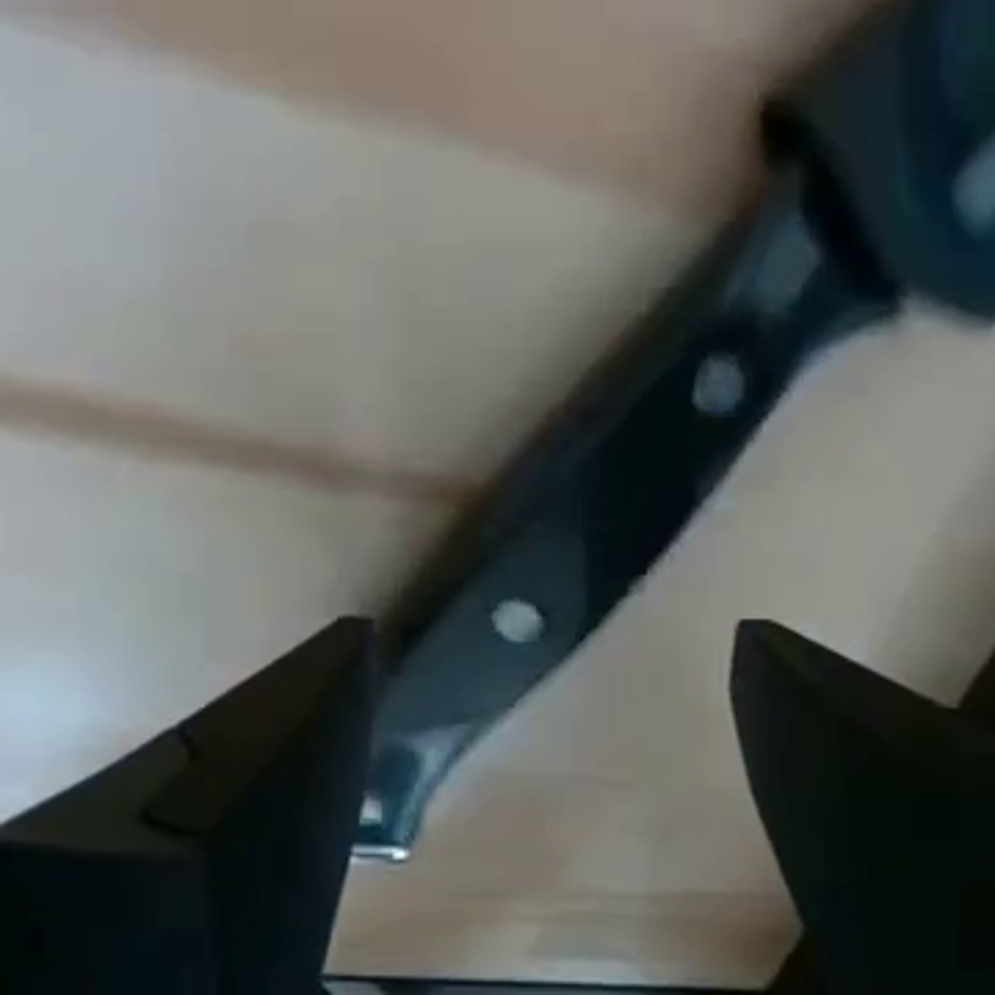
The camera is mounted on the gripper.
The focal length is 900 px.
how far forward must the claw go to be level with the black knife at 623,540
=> 6 millimetres
